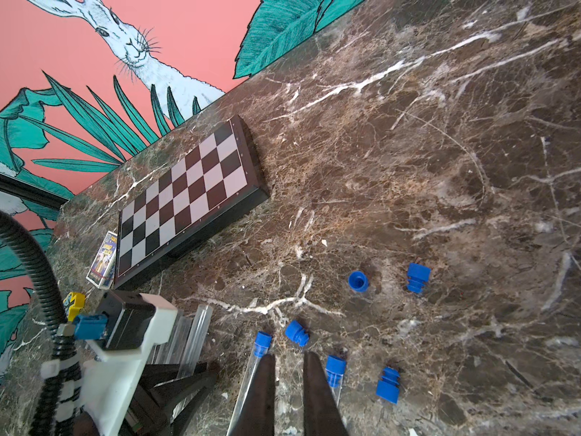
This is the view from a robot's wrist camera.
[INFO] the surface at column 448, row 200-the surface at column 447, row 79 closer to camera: surface at column 448, row 200
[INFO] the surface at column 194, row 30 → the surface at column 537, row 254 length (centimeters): 52.0
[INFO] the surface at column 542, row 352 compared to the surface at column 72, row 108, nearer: surface at column 542, row 352
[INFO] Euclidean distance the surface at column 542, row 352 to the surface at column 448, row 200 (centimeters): 11.6
